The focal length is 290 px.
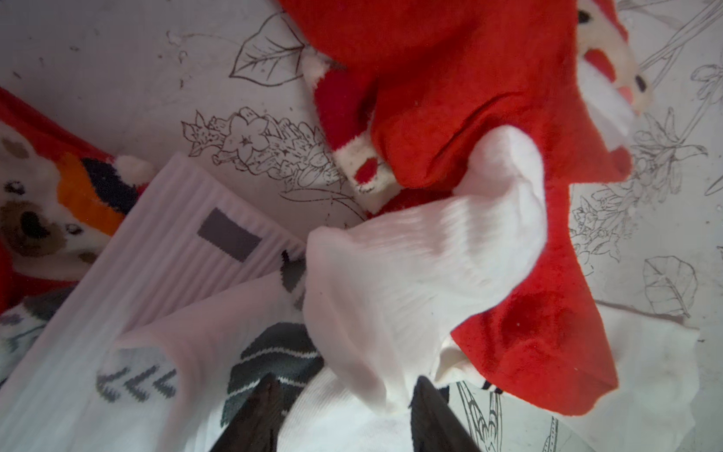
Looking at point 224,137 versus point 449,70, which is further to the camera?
point 224,137

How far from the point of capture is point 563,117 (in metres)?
0.114

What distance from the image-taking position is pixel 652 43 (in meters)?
0.161

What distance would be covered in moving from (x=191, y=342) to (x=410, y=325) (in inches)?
3.07

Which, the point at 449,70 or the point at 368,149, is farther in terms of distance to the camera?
the point at 368,149

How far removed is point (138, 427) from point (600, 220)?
232 mm

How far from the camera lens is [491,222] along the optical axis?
0.107 m

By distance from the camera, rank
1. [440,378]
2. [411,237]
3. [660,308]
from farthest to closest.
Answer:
[660,308] > [440,378] > [411,237]

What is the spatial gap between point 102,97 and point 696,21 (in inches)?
11.50

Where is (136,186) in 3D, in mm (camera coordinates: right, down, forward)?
(-91, -15, 114)

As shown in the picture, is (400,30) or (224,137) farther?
(224,137)

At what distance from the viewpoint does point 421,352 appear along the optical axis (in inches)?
4.86

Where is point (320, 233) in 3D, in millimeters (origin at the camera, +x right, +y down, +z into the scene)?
(-15, 3, 105)

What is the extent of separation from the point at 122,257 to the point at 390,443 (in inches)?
5.41

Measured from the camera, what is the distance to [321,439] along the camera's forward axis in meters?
0.123

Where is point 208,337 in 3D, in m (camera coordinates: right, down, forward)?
(-0.050, 0.034, 0.093)

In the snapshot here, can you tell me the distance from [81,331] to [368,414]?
112mm

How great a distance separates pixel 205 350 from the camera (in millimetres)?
93

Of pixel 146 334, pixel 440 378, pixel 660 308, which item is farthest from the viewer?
pixel 660 308

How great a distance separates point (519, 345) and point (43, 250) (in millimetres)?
204

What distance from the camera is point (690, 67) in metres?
0.167

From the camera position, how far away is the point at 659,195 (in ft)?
0.574

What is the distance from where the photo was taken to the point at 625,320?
178mm
